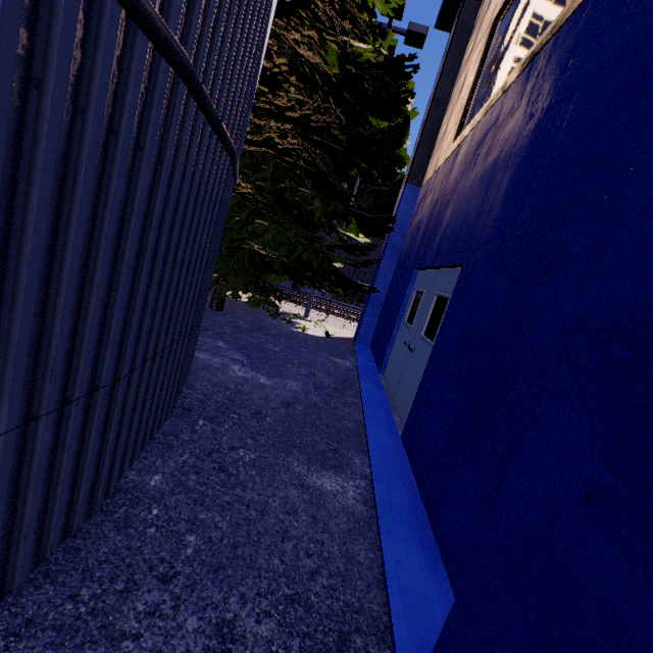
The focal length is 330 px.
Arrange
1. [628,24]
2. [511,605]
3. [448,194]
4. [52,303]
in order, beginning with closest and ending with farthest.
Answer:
[511,605]
[52,303]
[628,24]
[448,194]

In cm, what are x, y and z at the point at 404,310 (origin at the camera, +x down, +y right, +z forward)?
(-35, 174, 729)

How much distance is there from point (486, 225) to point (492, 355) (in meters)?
1.79

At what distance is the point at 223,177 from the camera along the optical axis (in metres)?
3.09

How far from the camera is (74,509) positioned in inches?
77.4

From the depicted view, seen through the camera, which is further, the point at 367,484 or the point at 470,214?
the point at 470,214

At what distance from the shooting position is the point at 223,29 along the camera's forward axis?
2141 millimetres

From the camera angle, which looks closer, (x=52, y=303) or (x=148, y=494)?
(x=52, y=303)

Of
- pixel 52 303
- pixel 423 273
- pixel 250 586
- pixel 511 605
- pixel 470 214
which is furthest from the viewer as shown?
pixel 423 273

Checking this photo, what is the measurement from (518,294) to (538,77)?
2761 millimetres

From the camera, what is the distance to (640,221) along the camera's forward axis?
1.10 metres

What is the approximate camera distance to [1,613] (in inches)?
61.0

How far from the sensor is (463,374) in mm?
3209

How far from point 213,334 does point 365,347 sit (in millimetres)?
4860

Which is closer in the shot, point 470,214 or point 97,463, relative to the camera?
point 97,463

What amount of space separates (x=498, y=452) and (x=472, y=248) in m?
2.57

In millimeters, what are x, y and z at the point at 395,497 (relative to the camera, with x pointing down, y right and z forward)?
(1692, 682, 3232)

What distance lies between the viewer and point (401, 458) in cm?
402

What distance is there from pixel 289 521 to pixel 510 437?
5.85 ft

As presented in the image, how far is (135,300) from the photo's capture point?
1.94 meters

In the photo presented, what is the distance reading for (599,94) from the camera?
2.39 m

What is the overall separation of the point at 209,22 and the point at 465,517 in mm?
3692

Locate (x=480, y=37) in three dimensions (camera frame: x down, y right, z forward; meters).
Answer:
(-6.76, 3.59, 7.63)
